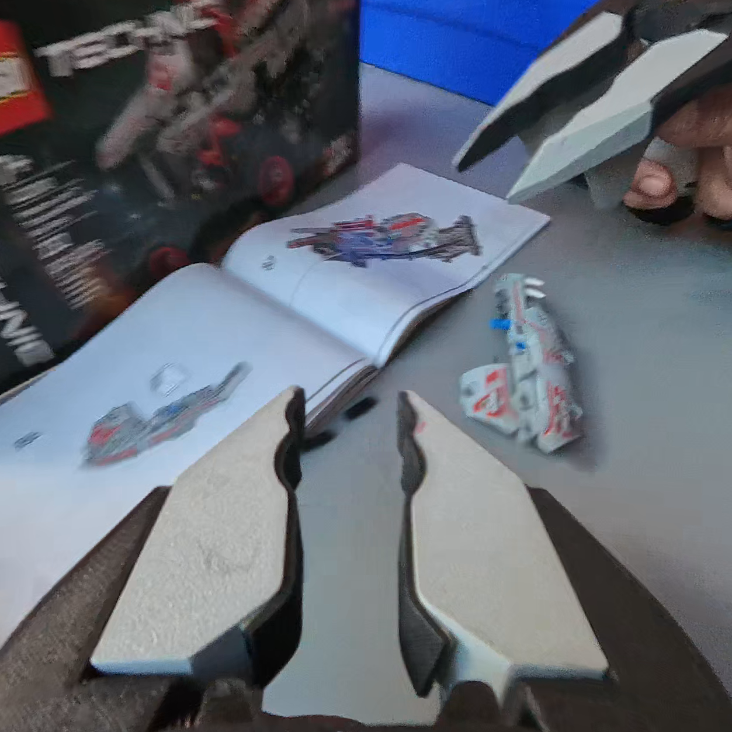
### i need the depth for the open instruction booklet located at (217, 339)
Use cm. Leave out the unit.
24.4

### Quick sanity check: the spot at pixel (668, 491) more than 9.3 centimetres out from the camera?
yes

### which is deeper the grey table located at (703, 454) or the spot at pixel (462, 61)
spot at pixel (462, 61)

### How far away does the spot at pixel (288, 651) sit from the point where this was shot, in cm? Leave out the unit.
6.9

